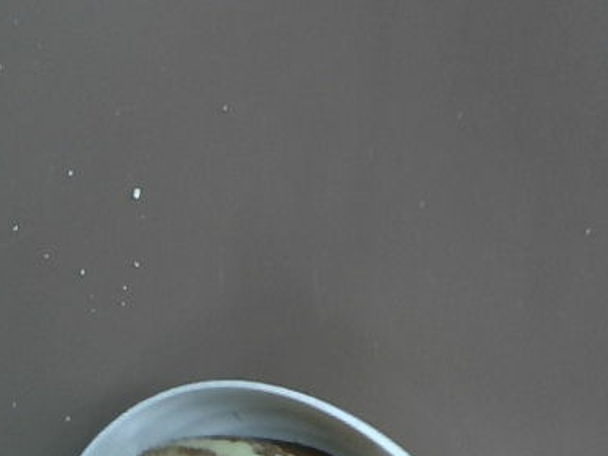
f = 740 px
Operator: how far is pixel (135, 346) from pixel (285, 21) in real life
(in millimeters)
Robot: 143
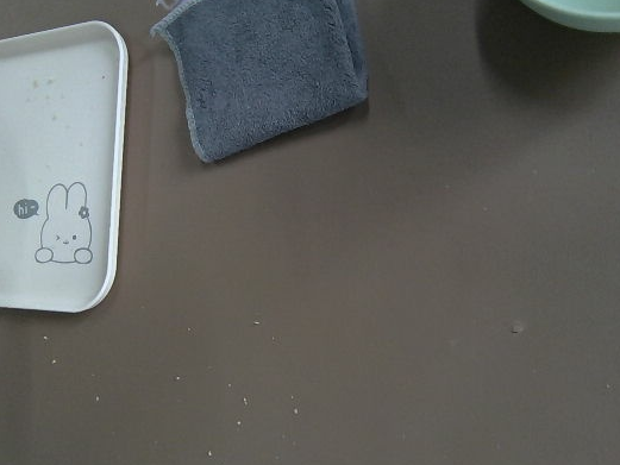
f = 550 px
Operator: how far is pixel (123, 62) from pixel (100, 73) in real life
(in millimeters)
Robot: 31
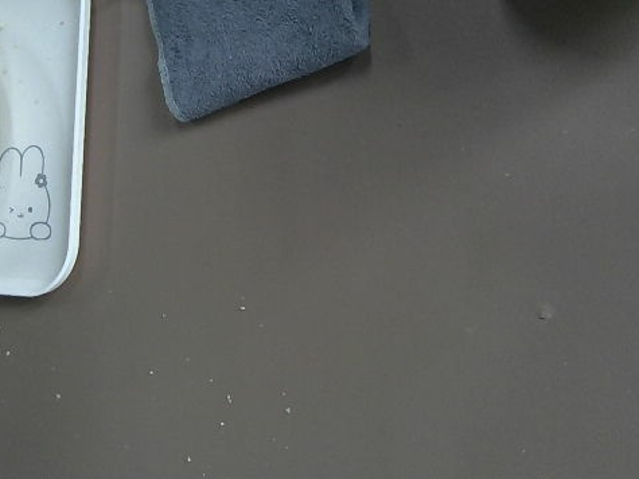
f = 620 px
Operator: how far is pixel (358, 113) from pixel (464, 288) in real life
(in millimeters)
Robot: 105
